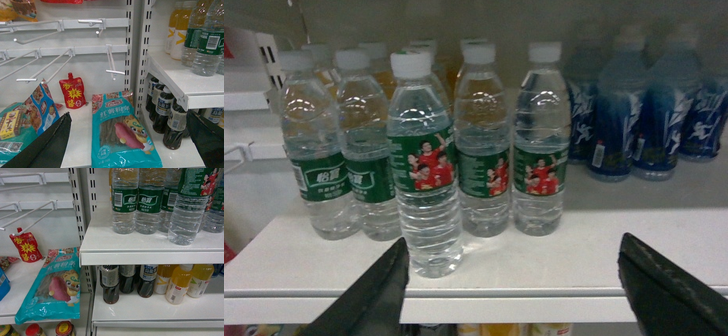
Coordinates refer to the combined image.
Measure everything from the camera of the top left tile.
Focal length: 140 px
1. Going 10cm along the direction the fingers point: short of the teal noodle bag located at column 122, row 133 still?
Yes.
